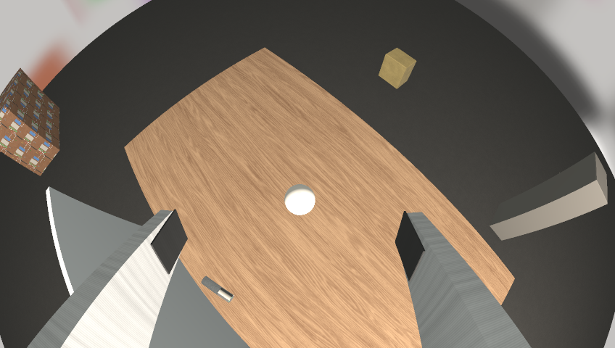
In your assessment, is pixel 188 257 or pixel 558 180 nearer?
pixel 188 257

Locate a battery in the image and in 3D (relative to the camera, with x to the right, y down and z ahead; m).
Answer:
(217, 289), at (-0.164, 0.211, 0.363)

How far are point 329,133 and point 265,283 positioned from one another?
0.341m

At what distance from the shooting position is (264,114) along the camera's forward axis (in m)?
0.530

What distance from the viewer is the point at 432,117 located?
1.548m

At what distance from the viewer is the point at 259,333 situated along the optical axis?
350 mm

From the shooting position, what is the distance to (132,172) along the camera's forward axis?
1329 millimetres

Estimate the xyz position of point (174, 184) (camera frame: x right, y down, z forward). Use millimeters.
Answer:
(-297, 23, 458)

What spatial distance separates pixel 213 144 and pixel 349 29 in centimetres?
209.0

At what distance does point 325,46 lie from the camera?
1820 millimetres

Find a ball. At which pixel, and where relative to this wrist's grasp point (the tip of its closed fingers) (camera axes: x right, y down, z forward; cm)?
(299, 199), offset (-0.5, 2.2, 30.7)

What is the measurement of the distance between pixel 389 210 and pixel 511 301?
1630mm

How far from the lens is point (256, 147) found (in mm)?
495

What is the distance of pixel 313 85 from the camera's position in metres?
0.569

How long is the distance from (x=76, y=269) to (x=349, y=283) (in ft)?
1.993

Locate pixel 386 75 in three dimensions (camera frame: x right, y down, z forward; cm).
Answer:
(61.7, -76.9, 161.3)

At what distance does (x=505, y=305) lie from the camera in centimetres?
99.6

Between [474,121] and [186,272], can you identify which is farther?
[474,121]

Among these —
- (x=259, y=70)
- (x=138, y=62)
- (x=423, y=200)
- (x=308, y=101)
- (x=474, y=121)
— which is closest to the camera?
(x=423, y=200)
